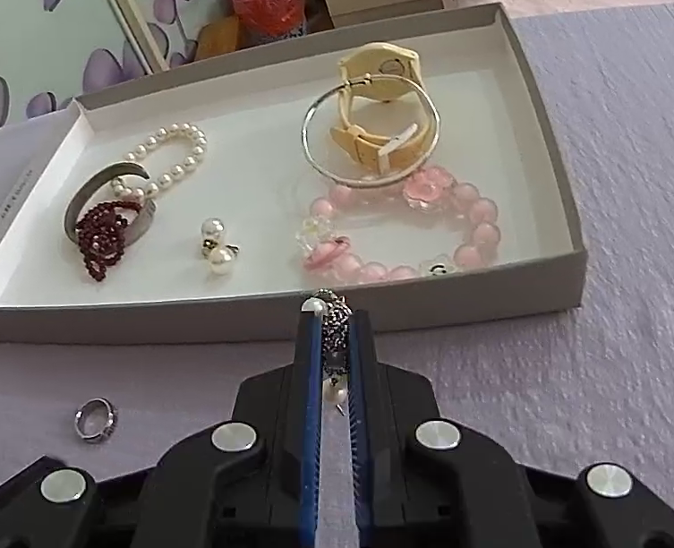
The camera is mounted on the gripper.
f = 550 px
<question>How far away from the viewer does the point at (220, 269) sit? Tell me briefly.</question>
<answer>Looks like 26.5 cm.</answer>
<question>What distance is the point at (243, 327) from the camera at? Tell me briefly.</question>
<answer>22.6 cm from the camera.</answer>
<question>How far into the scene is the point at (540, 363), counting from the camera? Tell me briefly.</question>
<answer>The point at (540, 363) sits about 19.5 cm away.</answer>
